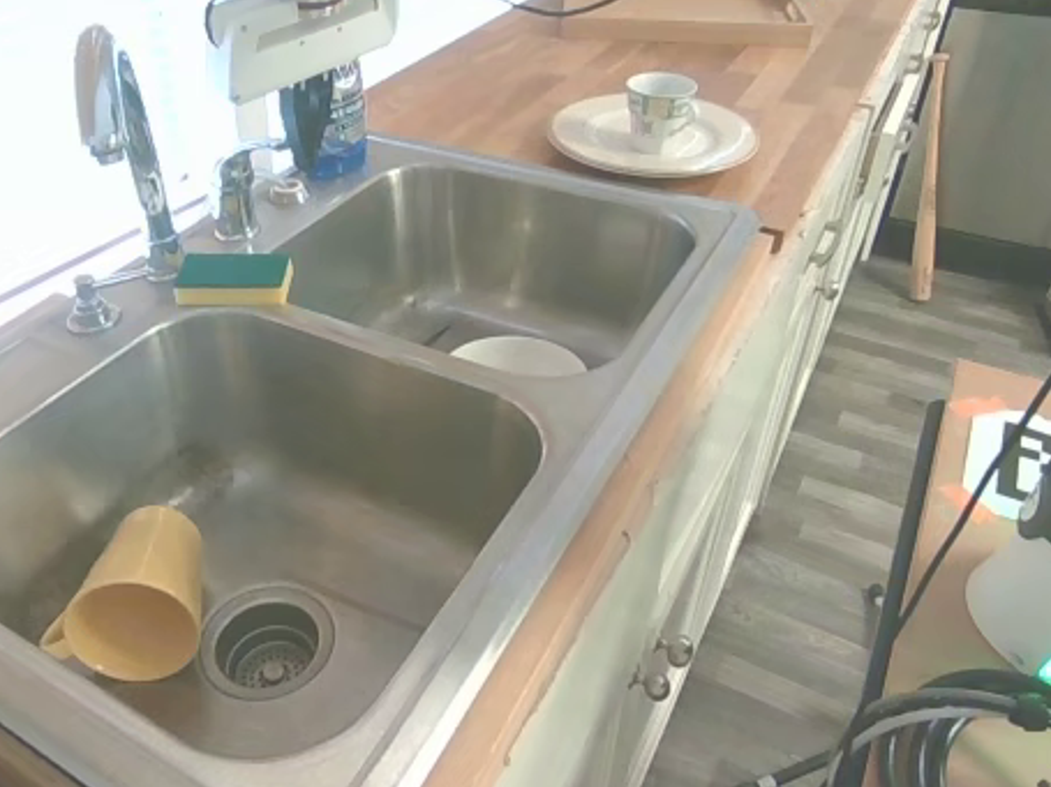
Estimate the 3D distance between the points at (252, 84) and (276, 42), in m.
0.04
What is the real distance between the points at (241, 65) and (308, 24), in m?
0.08
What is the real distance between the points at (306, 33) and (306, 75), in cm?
4.2
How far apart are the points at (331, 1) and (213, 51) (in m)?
0.11
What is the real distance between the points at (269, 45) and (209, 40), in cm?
4.8
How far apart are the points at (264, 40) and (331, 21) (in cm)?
7.5
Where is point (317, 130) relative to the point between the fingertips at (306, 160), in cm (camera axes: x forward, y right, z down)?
-2.4, 1.3, -2.3
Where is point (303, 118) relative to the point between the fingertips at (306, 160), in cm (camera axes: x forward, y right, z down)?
-4.5, 0.3, -2.9
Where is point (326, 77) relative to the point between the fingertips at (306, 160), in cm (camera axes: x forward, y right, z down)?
-4.9, 2.4, -6.6
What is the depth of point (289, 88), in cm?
79.0
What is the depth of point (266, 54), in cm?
73.9
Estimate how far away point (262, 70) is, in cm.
74.3
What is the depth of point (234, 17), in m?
0.70
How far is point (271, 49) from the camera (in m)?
0.74
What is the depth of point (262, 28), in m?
0.73
